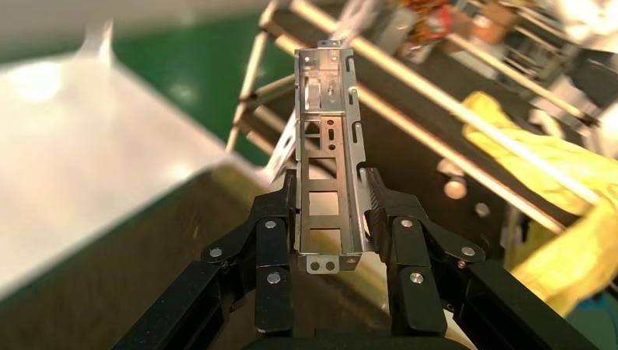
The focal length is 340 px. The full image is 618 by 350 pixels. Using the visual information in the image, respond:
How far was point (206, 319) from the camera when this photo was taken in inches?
3.69

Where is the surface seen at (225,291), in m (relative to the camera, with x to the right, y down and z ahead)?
(-0.026, 0.036, 0.103)

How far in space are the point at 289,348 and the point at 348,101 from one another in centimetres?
14.2

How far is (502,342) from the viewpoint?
87 mm

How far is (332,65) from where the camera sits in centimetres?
20.4

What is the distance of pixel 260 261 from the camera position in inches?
3.92

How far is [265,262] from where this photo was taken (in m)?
0.10

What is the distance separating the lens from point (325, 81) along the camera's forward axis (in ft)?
0.65

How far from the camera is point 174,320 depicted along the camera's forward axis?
8.0 centimetres

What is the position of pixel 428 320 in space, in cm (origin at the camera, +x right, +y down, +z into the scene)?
(2.8, 3.5, 8.0)

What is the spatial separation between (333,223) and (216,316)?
6.9 centimetres

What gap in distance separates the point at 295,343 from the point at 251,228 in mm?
54

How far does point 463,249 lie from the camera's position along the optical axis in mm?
105

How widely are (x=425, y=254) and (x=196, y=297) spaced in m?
0.07

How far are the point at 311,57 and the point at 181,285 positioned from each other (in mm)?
157

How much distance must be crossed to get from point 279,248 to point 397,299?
0.124 ft

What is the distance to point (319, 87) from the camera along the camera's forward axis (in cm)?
19.6

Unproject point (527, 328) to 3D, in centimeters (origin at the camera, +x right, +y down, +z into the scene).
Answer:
(5.1, 3.6, 7.8)
